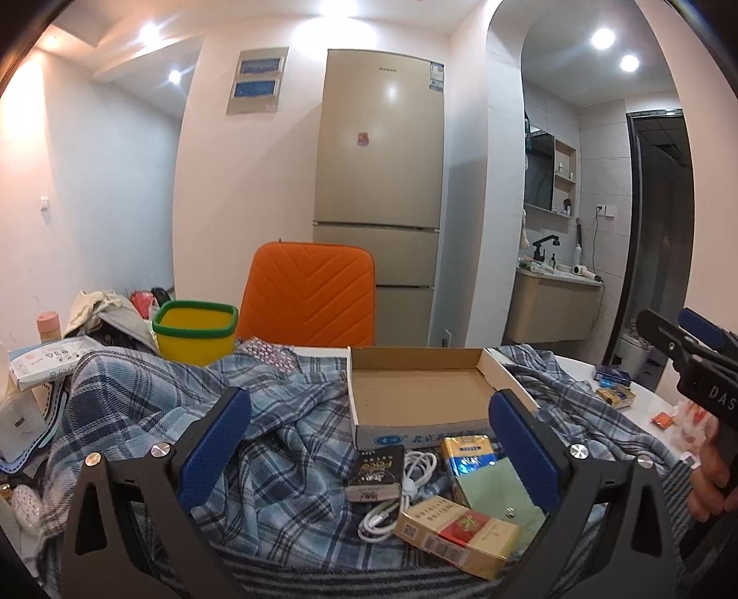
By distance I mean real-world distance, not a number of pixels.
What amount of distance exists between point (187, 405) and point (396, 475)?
179 millimetres

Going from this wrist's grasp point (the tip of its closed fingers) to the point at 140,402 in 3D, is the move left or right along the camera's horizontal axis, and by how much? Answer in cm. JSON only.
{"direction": "left", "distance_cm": 14.3}

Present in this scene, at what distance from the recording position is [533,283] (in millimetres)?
1323

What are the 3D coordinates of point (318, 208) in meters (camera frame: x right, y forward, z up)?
(-0.189, 1.028, 0.379)

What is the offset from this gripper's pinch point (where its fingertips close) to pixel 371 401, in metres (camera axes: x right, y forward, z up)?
(0.005, 0.241, -0.092)

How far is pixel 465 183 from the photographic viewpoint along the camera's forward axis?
136.0 cm

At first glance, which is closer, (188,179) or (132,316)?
(132,316)

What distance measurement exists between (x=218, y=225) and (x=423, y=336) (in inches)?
50.10

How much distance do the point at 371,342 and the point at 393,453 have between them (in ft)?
1.48

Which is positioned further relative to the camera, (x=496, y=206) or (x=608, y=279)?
(x=608, y=279)

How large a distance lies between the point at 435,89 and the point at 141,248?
10.347 feet

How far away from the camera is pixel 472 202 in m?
1.30

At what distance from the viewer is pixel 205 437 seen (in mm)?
71

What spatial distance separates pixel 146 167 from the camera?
2133mm

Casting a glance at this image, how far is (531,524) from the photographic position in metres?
0.16

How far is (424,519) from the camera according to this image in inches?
6.27

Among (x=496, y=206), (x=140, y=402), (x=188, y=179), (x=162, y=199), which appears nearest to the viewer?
(x=140, y=402)

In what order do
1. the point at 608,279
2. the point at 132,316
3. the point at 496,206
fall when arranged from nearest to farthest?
the point at 132,316, the point at 496,206, the point at 608,279

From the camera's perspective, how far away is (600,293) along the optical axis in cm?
143.4

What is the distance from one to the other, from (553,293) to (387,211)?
1.06 meters

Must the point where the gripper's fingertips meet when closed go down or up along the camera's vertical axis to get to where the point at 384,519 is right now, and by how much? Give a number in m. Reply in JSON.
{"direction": "down", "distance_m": 0.143}

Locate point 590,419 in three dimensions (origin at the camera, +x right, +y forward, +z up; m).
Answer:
(0.328, 0.298, -0.166)

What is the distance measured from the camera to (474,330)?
4.501ft

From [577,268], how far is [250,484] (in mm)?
2163

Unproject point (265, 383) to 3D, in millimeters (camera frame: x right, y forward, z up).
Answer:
(-130, 334, -96)

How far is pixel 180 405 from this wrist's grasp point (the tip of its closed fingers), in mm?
146

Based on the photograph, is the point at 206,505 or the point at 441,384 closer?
the point at 206,505
